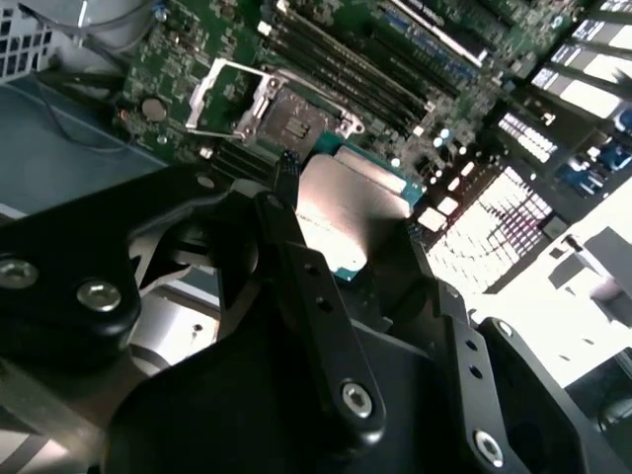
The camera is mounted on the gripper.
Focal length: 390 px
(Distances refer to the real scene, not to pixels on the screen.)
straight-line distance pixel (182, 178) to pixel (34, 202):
19.5 cm.
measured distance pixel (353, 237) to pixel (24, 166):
24.5 cm.
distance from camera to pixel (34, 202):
23.9 cm.
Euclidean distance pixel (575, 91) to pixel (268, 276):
29.0 cm.
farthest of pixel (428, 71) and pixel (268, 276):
Pixel (428, 71).
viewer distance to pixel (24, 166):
26.3 cm.
